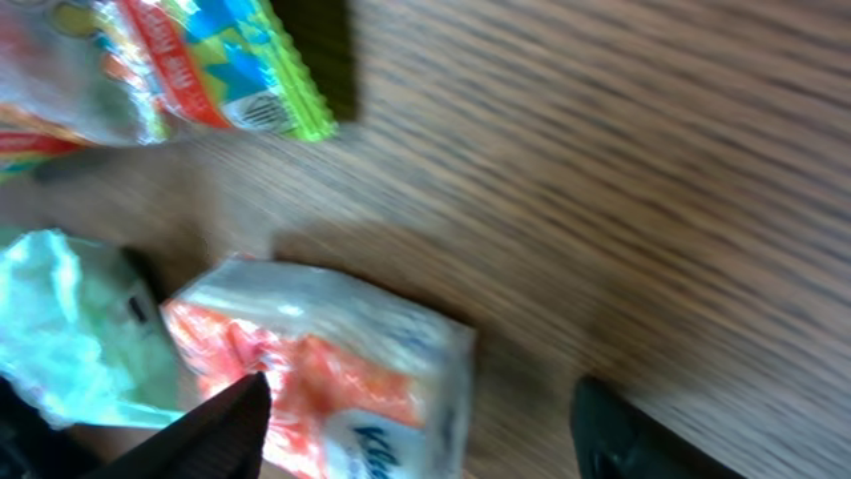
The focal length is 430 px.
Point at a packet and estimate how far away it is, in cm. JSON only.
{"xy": [359, 354], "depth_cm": 9.0}
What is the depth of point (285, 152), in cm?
10.6
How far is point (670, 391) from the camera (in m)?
0.09
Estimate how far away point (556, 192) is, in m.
0.08
